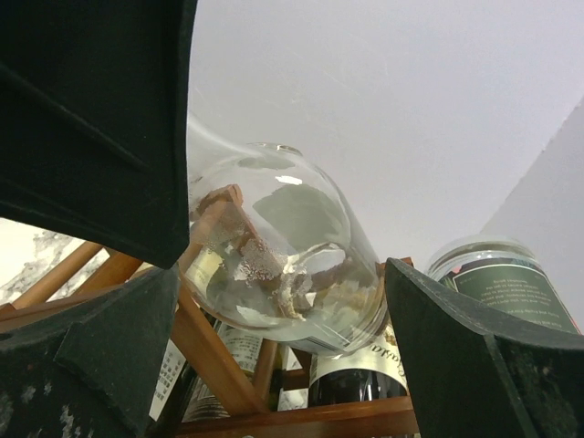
Prompt: which one's closer to the fingertips, the white label near (173, 362) or the wine bottle near (368, 374)?
Response: white label

Prompt: Are the fingers to the right of the wine rack near (388, 417)? Yes or no?
Response: no

